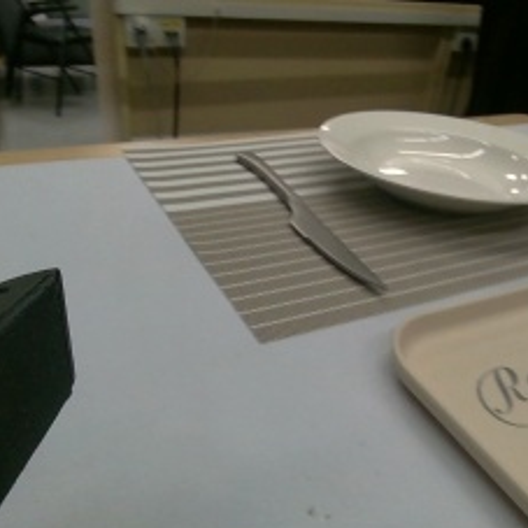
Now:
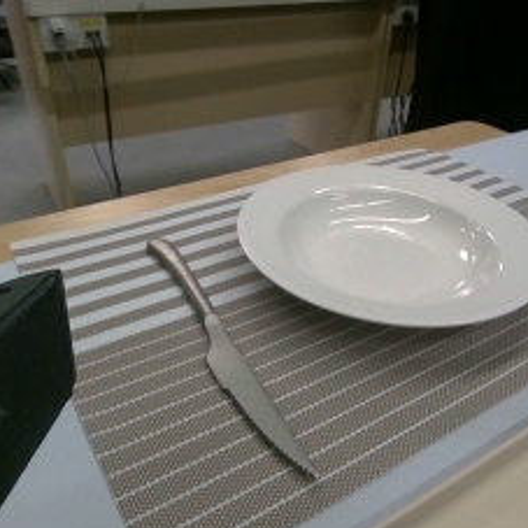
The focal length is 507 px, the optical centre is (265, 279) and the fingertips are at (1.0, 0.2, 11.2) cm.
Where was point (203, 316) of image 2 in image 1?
[286, 199]
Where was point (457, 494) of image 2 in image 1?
[501, 309]
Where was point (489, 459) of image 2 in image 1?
out of view
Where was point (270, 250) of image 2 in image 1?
[346, 153]
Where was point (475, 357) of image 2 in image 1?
[520, 245]
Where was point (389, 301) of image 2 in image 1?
[446, 194]
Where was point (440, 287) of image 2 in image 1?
[491, 198]
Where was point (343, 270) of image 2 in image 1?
[407, 177]
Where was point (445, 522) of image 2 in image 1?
[490, 325]
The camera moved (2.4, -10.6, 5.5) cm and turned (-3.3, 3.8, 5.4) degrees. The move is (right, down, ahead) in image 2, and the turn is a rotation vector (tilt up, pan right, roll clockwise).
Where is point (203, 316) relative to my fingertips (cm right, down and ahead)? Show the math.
Match in image 1: (286, 199)
Lens distortion: small
Without the rotation = (286, 199) rotated by (3.3, -3.8, -5.4) degrees = (243, 169)
Parallax in y = 169 − 316 = -147 px
Pixels from centre = 169 − 279 = -110 px
Depth = (focal length × move down − pixels from centre × move ahead) ÷ parallax = (507 × (-10.6) − (-110) × 5.5) ÷ (-147) = (-5374.2 − (-605)) ÷ (-147) = -4769.2 ÷ (-147) = 32.4 cm
Right of the camera = (x − centre x) × depth ÷ focal length = (203 − 265) × 32.4 ÷ 507 = -4.0 cm
Down from the camera = (y − centre y) × depth ÷ focal length = (316 − 279) × 32.4 ÷ 507 = 2.4 cm
Offset = (right, down, depth) − fingertips = (-4.0, 2.4, 32.4) − (1.0, 0.2, 11.2) = (-5.0, 2.2, 21.2) cm
Is that point where the fingertips would close? no
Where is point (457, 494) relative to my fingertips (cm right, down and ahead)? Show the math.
Match in image 1: (501, 309)
Lens distortion: small
Without the rotation = (501, 309) rotated by (3.3, -3.8, -5.4) degrees = (462, 259)
Parallax in y = 259 − 494 = -235 px
Pixels from centre = 259 − 279 = -20 px
Depth = (focal length × move down − pixels from centre × move ahead) ÷ parallax = (507 × (-10.6) − (-20) × 5.5) ÷ (-235) = (-5374.2 − (-110)) ÷ (-235) = -5264.2 ÷ (-235) = 22.4 cm
Right of the camera ≈ 8.6 cm
Down from the camera ≈ 9.6 cm
Offset = (right, down, depth) − fingertips = (8.6, 9.6, 22.4) − (1.0, 0.2, 11.2) = (7.6, 9.4, 11.2) cm
Is that point where the fingertips would close? no
